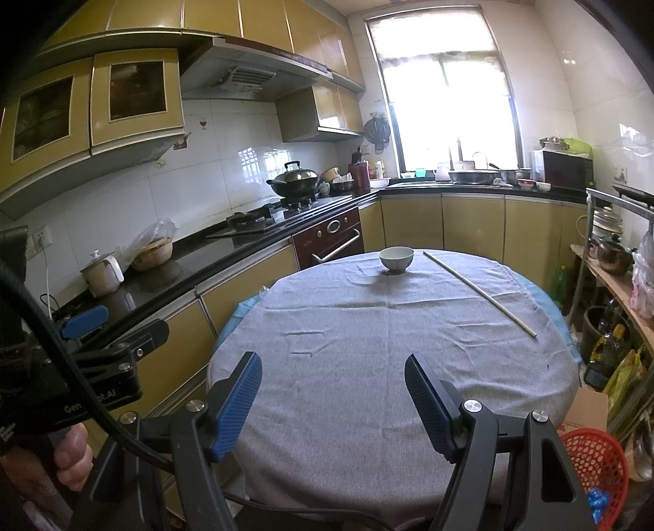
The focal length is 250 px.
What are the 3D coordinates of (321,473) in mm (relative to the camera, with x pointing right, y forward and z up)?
(-11, 268, -243)

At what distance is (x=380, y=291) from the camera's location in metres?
0.679

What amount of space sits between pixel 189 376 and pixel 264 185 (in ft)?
4.128

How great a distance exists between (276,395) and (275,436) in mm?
90

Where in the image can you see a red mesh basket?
(595, 466)

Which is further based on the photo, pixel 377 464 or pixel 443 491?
pixel 377 464

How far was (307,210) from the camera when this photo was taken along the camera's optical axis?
1.138m

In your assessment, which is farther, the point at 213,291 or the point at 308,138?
the point at 308,138

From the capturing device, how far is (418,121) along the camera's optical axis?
5.618ft

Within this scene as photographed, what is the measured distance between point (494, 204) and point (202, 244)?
5.289 feet

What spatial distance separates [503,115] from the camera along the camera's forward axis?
4.305ft

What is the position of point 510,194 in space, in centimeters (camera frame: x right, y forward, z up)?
(110.5, 117.2, 58.2)

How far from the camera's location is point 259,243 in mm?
785

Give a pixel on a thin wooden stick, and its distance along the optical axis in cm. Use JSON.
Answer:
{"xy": [482, 293], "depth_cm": 56.4}

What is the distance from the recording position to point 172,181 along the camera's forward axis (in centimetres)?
94.7

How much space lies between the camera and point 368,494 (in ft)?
0.754

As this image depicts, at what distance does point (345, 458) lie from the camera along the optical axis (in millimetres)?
284

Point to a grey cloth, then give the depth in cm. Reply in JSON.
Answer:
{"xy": [368, 335], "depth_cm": 52.0}

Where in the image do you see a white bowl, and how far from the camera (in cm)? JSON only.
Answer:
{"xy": [395, 258], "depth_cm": 72.9}

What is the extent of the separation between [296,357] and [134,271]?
2.619ft

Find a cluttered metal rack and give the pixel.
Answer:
(625, 289)

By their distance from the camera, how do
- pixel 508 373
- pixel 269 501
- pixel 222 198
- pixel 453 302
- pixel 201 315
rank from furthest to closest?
pixel 222 198 → pixel 201 315 → pixel 453 302 → pixel 508 373 → pixel 269 501
